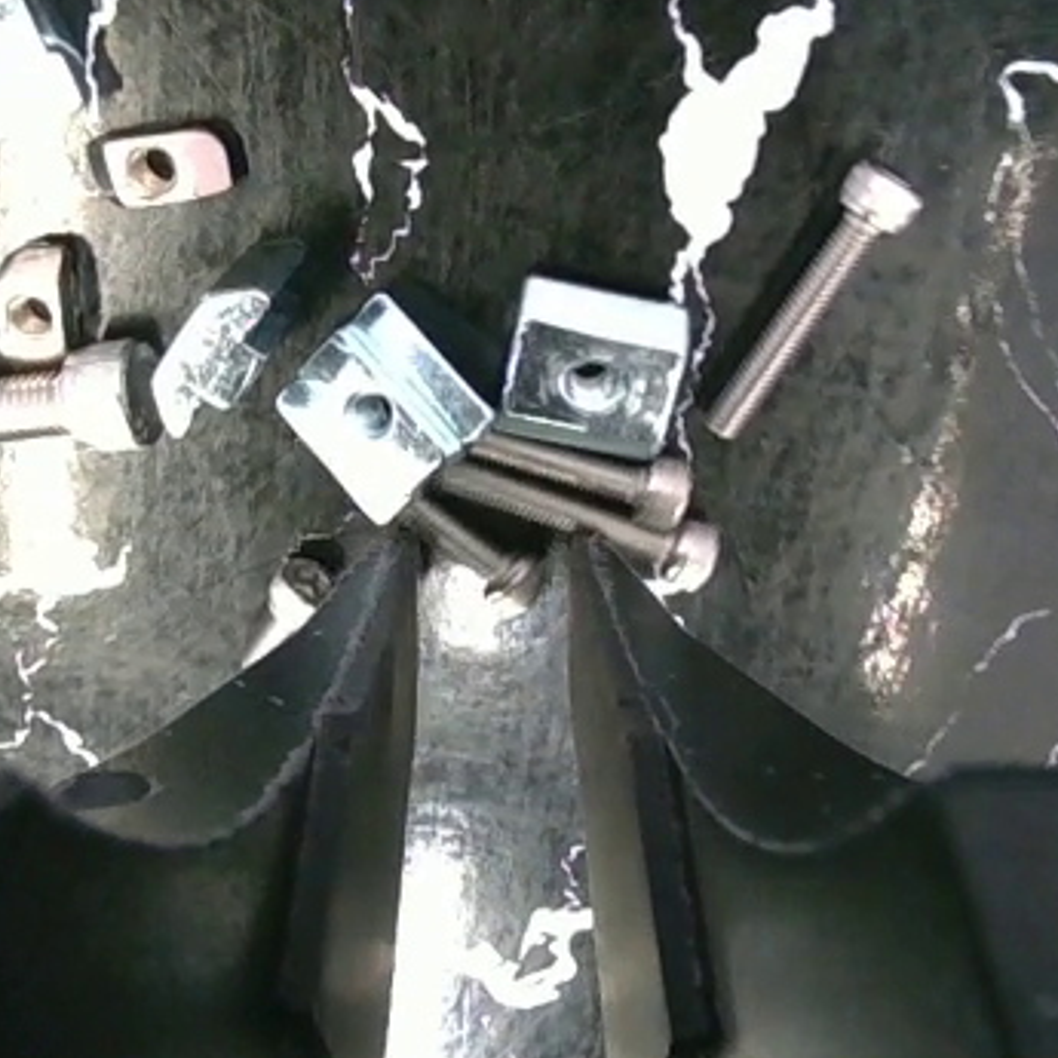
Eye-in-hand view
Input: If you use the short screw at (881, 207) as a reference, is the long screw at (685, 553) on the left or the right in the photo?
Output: left
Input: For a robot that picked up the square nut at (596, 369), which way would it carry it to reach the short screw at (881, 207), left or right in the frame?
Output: right
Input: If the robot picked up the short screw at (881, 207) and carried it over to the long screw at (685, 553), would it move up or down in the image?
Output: down
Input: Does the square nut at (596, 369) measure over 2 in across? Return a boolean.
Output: false
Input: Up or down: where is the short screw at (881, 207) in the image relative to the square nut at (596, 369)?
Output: up
